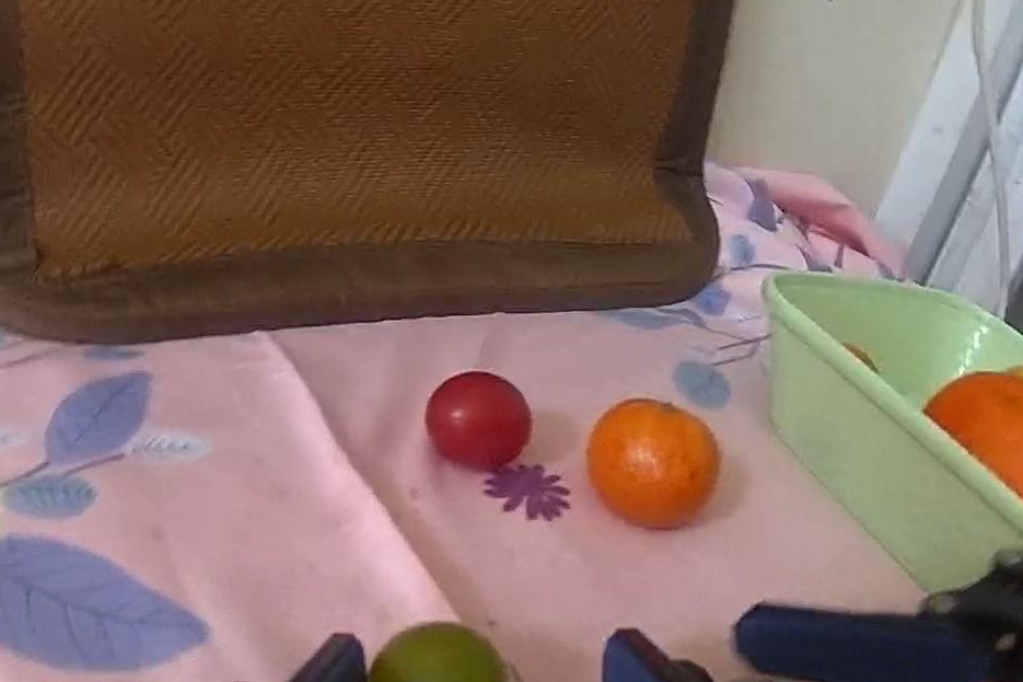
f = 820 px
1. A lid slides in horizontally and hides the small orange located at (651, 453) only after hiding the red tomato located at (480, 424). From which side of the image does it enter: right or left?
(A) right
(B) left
B
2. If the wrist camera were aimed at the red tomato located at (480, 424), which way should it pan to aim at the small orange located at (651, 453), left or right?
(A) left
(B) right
B
